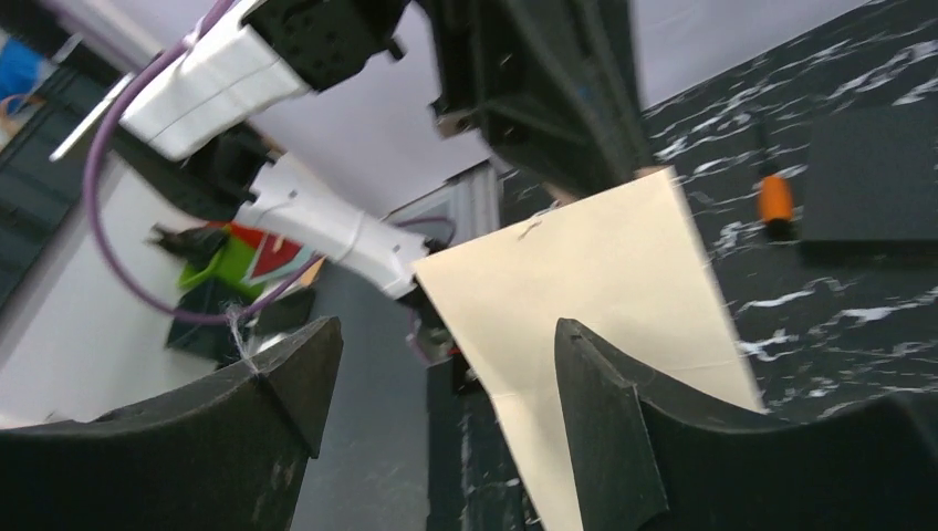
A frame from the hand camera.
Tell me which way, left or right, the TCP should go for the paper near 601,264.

Right

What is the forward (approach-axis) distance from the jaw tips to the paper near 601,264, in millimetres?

17 millimetres

